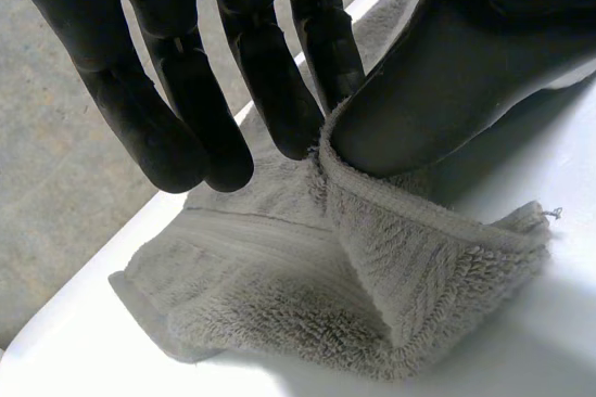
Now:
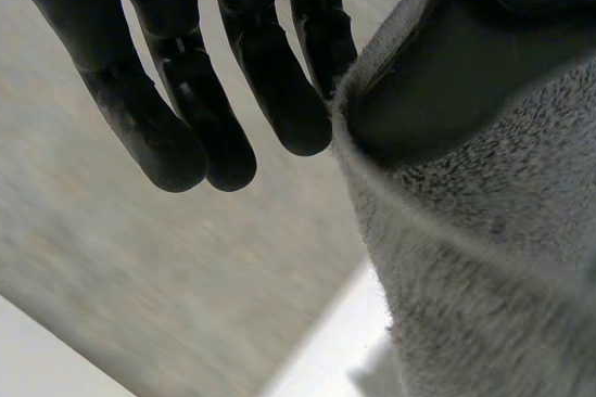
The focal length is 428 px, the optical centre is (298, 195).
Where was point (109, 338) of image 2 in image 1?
out of view
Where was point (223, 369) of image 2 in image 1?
[15, 263]
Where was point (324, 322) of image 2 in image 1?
[134, 223]
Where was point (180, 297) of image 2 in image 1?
out of view
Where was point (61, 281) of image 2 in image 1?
out of view
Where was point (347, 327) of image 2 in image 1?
[150, 224]
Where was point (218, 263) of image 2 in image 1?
[15, 149]
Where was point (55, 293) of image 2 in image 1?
out of view
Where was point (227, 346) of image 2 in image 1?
[21, 240]
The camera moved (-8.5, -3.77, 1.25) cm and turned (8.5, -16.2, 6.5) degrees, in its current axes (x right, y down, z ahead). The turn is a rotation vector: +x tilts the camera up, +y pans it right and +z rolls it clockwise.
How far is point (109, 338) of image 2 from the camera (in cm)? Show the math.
Same point in image 1: out of view, so can't triangulate
Depth by eye: about 60.3 cm
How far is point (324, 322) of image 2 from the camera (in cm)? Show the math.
Same point in image 1: (134, 223)
Lens distortion: small
With the camera's turn undone = (134, 223) rotated by (-8.5, 16.2, -6.5) degrees = (268, 295)
Shift in x = 268 - 324 = -56 px
Pixels from centre = 268 - 298 = -30 px
Depth = (focal length * move right - pixels from centre * move ahead) / shift = (428 * (-8.5) - (-30) * 1.25) / (-56) = (-3638 - (-37.5)) / (-56) = -3600.5 / (-56) = 64.3 cm
